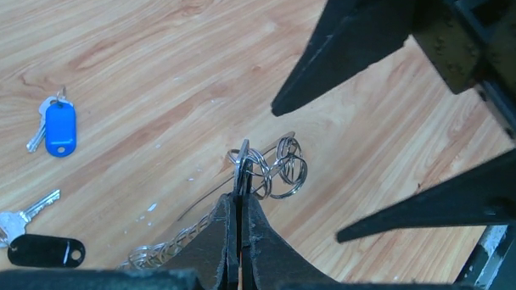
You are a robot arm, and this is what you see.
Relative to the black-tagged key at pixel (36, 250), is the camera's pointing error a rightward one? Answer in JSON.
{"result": "yes"}
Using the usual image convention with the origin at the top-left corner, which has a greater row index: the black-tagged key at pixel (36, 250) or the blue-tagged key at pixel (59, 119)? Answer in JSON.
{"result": "the black-tagged key"}
